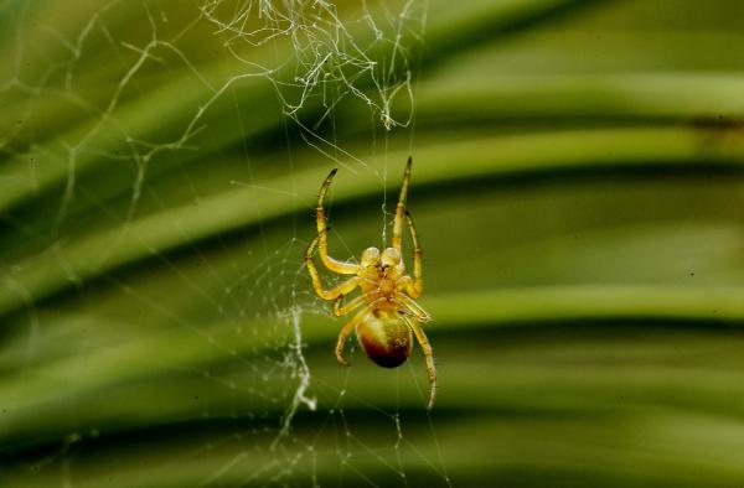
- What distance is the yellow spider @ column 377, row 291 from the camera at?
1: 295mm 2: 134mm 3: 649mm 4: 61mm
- 4
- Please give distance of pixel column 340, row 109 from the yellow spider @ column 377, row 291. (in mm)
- 10mm.
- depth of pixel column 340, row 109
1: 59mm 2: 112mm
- 1
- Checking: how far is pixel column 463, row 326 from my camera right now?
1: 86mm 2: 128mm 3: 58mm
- 3
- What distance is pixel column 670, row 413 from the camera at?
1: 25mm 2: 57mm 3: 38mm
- 2
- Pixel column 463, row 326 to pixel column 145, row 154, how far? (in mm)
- 19mm.
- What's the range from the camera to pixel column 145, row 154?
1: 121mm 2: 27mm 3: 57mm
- 3
